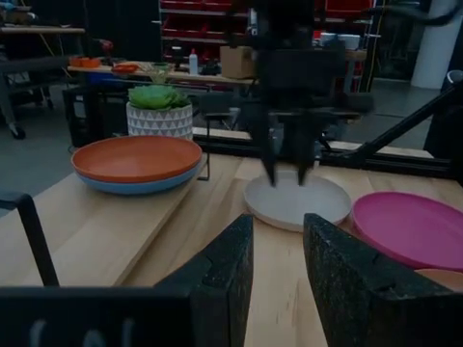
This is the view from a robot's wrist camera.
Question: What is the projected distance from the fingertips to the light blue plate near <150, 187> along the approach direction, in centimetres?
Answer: 31.4 centimetres more.

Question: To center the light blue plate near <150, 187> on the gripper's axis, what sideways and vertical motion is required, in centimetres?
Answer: You'd move 15.9 centimetres to the left and 11.1 centimetres down.

